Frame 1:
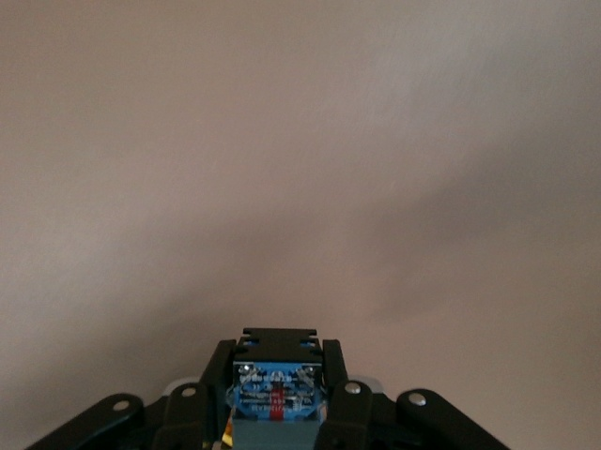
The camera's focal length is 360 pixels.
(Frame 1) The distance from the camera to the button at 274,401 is 13.5 centimetres.
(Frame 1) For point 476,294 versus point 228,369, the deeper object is point 476,294.
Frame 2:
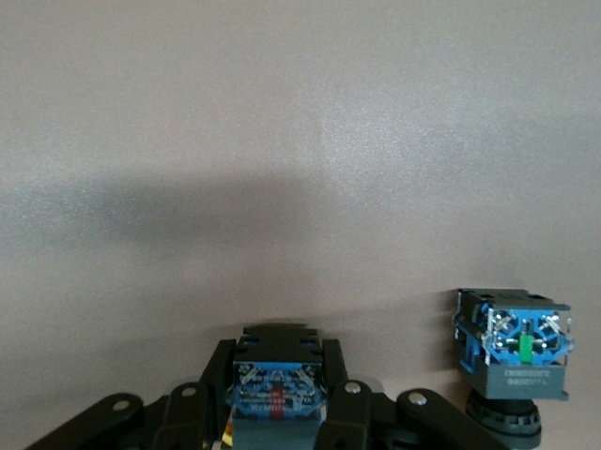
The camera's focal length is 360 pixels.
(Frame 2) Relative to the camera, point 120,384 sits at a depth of 16.8 centimetres.
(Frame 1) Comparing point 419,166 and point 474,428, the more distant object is point 419,166.
